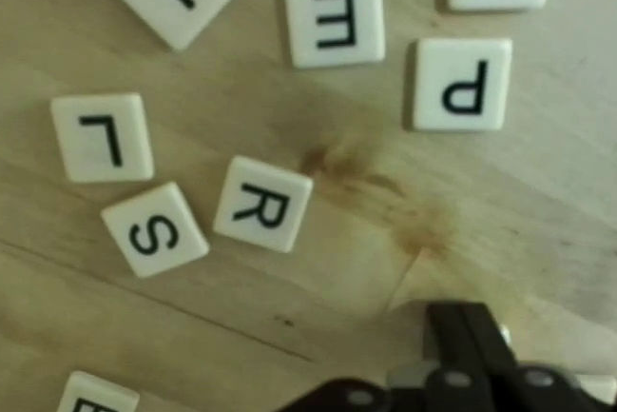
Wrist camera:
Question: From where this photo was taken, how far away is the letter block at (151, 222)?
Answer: 15.8 cm

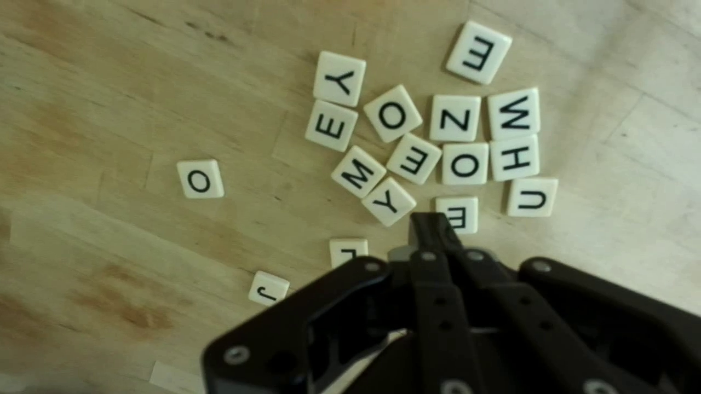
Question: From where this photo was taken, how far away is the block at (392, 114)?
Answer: 16.6 cm

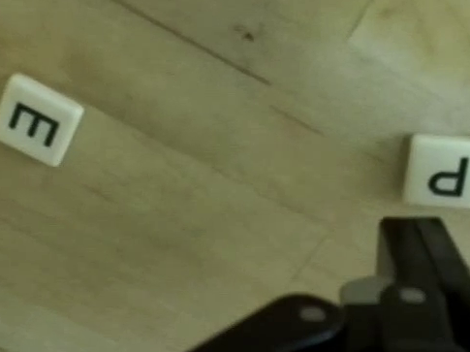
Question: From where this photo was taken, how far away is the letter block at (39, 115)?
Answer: 17.5 cm

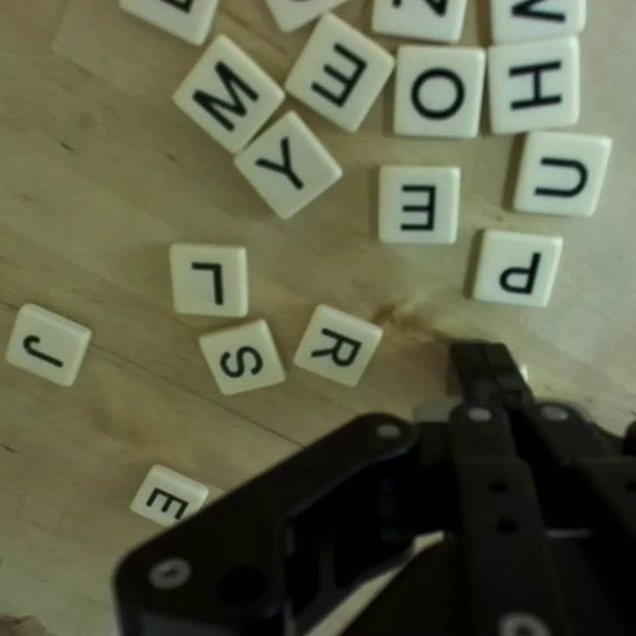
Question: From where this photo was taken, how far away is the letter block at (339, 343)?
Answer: 16.9 cm

